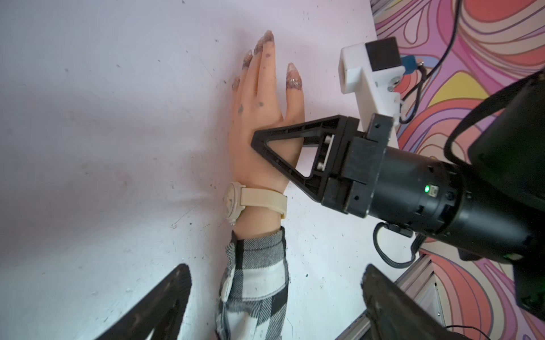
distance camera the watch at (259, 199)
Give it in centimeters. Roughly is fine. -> Approx. 17 cm.
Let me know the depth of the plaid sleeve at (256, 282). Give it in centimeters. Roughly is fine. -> Approx. 16 cm.
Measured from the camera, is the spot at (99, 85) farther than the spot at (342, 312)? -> No.
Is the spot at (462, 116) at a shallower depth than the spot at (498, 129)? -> No.
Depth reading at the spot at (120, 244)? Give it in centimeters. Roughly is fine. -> Approx. 16 cm.
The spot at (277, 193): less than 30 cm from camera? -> Yes.
